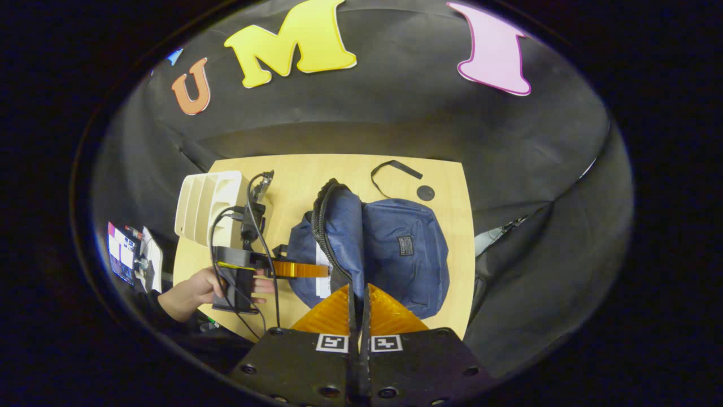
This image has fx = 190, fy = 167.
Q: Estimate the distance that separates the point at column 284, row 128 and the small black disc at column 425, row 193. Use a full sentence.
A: A string stretched from the point at column 284, row 128 to the small black disc at column 425, row 193 would measure 49.7 cm.
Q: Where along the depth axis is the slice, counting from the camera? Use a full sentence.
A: I can't find the slice in this picture.
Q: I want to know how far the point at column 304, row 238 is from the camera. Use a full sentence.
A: The camera sees the point at column 304, row 238 at a depth of 44.0 cm.
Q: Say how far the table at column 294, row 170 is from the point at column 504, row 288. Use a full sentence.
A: From the table at column 294, row 170 to the point at column 504, row 288 it is 112.9 cm.
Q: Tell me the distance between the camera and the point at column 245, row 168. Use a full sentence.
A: The distance from the camera to the point at column 245, row 168 is 64.7 cm.
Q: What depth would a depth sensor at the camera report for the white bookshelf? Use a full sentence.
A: The camera is separated from the white bookshelf by 36.5 cm.
